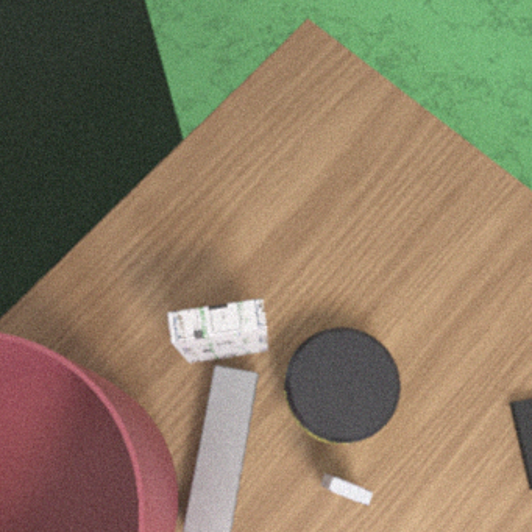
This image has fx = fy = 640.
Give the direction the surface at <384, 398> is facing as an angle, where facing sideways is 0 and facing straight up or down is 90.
Approximately 89°.
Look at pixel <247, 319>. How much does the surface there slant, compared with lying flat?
Approximately 0°.
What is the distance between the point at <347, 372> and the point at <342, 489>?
Approximately 8.6cm.
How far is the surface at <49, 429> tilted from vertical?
Approximately 90°.
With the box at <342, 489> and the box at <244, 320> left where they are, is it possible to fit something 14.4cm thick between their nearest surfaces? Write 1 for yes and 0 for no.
0
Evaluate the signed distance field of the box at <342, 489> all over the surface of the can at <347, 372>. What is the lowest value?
Approximately 2.2cm.
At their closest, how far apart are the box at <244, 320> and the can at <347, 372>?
Approximately 2.0cm.
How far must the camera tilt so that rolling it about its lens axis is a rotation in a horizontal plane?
Approximately 17°.
